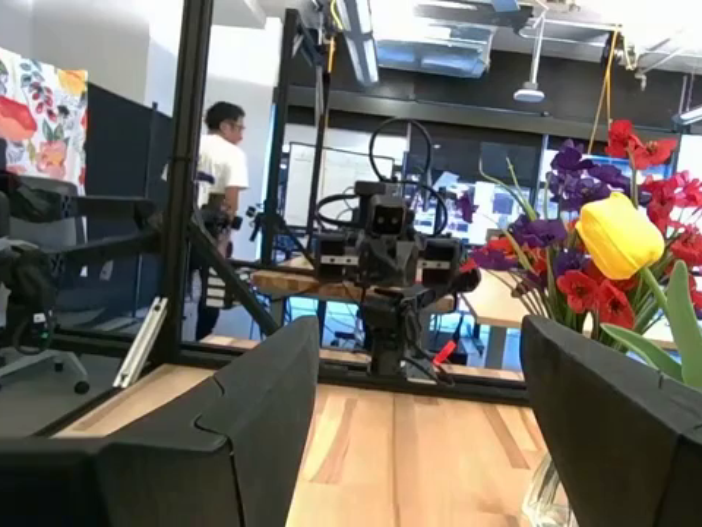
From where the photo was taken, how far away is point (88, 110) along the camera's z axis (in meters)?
3.31

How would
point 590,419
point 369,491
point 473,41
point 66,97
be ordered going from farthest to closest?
point 473,41 → point 66,97 → point 369,491 → point 590,419

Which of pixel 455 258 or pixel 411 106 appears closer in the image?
pixel 455 258

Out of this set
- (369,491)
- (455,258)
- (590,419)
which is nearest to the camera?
(590,419)

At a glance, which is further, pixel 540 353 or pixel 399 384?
pixel 399 384

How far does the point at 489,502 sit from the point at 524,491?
5.4 cm

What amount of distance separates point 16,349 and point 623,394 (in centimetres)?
96.0

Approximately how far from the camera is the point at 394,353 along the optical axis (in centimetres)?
77.0

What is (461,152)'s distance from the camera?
14.814 ft

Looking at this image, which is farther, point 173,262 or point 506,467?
point 173,262

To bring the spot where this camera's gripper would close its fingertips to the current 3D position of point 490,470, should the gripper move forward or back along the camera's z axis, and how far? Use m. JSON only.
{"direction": "forward", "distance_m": 0.432}

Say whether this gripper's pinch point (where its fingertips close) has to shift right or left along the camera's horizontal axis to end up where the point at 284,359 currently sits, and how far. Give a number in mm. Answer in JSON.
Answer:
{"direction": "left", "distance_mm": 30}

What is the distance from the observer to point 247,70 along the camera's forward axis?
3.58 metres

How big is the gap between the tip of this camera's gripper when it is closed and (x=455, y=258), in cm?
53.6

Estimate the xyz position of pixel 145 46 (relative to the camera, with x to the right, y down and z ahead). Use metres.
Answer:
(-1.486, -1.581, 3.546)

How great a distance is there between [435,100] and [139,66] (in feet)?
8.35

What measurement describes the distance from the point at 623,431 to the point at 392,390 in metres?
0.72

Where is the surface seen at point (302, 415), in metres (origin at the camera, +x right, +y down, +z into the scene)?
(-0.009, 0.028, 0.091)

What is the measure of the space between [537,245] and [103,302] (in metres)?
3.04

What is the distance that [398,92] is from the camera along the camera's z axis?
4592mm

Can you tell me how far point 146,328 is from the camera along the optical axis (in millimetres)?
751

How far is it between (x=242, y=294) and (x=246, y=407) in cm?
72.6

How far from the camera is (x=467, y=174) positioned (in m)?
4.51

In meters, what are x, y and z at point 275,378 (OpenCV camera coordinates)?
(-0.012, 0.018, 0.076)

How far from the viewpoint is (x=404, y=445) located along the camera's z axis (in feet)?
1.92

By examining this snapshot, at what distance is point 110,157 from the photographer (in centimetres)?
353.4

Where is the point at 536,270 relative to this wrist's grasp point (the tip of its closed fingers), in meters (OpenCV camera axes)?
(0.145, -0.012, 0.302)
